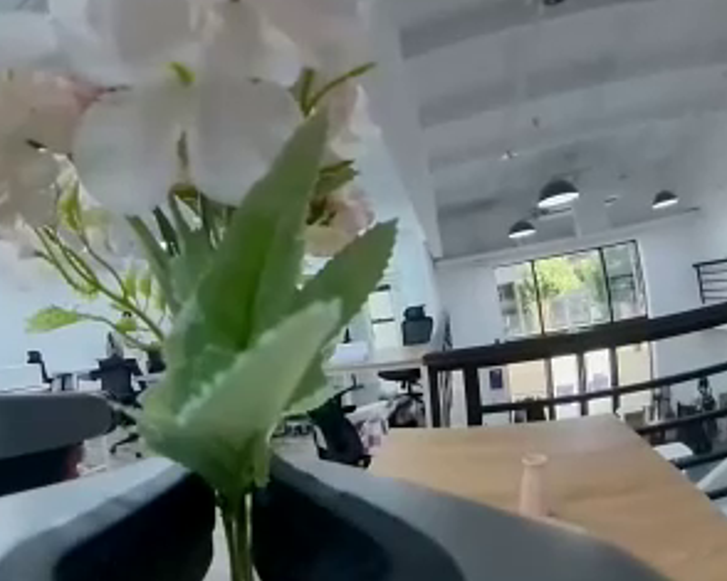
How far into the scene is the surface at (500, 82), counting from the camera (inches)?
Close to 178.1 inches.
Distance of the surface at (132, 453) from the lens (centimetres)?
Depth: 315.9 centimetres.
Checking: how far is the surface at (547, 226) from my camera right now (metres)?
It's roughly 7.287 metres from the lens.
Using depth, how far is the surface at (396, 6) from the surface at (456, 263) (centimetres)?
The distance is about 542.0 centimetres.
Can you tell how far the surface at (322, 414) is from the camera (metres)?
Somewhere near 2.232 metres.
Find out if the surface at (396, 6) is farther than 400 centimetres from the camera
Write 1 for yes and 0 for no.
0
